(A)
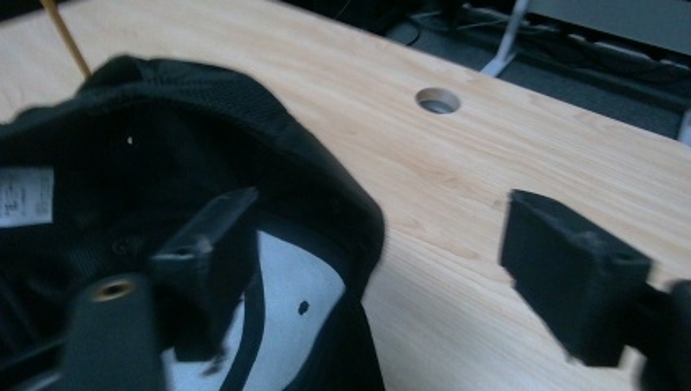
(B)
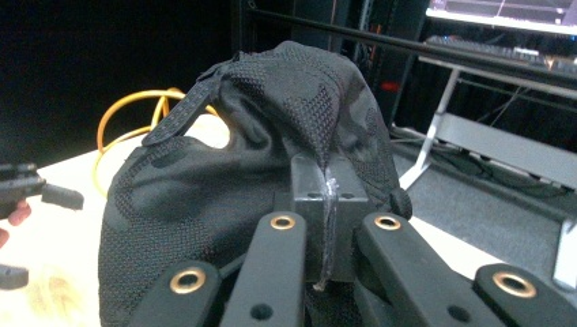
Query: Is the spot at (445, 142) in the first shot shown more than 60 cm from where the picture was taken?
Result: nope
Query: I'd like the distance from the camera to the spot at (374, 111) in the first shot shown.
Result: 37.6 cm
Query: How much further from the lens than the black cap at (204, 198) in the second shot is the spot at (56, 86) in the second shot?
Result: 96.5 cm
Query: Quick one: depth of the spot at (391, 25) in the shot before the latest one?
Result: 182.8 cm
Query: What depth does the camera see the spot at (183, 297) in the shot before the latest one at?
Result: 6.6 cm
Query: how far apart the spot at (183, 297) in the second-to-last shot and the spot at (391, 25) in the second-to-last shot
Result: 199.7 cm
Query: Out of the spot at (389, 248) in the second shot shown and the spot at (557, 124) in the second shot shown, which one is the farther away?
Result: the spot at (557, 124) in the second shot shown
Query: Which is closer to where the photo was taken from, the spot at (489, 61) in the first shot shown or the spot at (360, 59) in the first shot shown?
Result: the spot at (360, 59) in the first shot shown
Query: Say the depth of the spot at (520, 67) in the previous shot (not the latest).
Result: 160.4 cm
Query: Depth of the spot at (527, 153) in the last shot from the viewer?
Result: 141.7 cm
